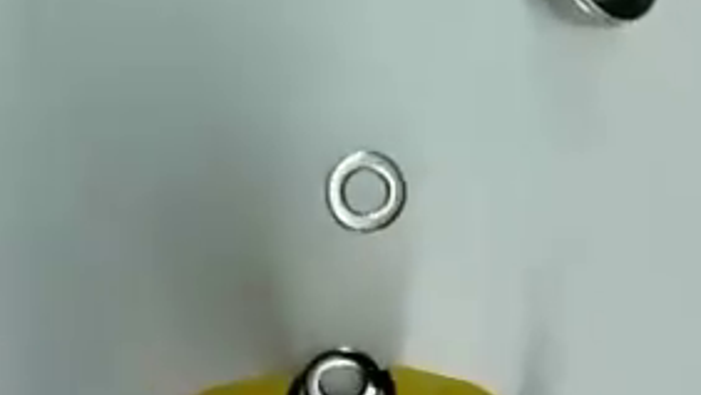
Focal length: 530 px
Before I do anything, I need to know how wide the small metal washer at (364, 222) is. I need it in cm.
Probably around 1.9 cm.
What distance is the small metal washer at (364, 222) from the camera at? I need it in cm.
The camera is 12.6 cm from the small metal washer at (364, 222).
